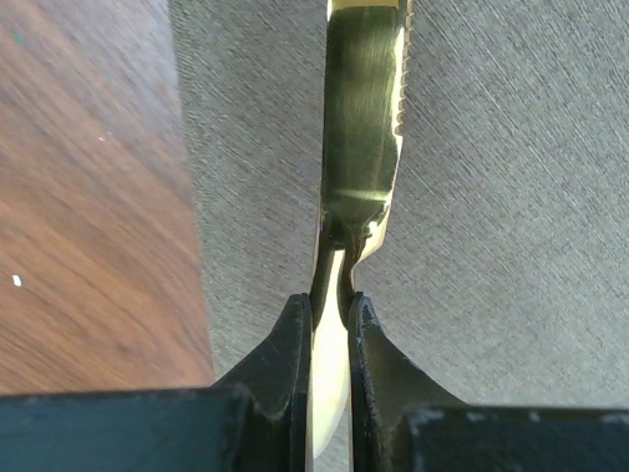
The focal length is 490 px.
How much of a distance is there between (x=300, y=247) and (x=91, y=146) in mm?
81

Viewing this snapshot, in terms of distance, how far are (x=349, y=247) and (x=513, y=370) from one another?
0.504 ft

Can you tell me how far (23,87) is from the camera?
15.7cm

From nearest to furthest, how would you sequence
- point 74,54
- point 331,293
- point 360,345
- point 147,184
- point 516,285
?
1. point 360,345
2. point 331,293
3. point 74,54
4. point 147,184
5. point 516,285

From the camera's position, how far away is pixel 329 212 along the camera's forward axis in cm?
12.3

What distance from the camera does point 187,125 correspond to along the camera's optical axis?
0.537 ft

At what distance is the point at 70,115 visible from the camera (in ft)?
0.531

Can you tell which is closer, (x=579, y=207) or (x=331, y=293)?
(x=331, y=293)

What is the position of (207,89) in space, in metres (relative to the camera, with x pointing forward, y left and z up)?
(0.157, 0.034, 0.046)

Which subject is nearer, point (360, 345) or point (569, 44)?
point (360, 345)

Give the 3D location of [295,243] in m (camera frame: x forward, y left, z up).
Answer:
(0.191, 0.007, -0.003)

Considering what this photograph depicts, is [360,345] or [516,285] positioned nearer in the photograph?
[360,345]

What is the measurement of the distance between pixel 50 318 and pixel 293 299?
0.133m

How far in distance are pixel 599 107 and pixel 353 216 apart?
4.00 inches

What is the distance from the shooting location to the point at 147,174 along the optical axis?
6.85 inches

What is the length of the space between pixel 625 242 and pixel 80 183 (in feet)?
0.689

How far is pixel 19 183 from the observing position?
176 millimetres

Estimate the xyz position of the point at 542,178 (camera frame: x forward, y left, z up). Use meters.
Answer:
(0.175, -0.083, 0.021)

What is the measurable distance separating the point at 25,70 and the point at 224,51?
62mm

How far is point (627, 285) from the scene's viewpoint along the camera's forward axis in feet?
0.671

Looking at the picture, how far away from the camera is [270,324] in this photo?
0.214 metres

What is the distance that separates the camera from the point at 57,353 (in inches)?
8.84

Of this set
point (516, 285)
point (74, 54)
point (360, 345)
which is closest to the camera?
point (360, 345)
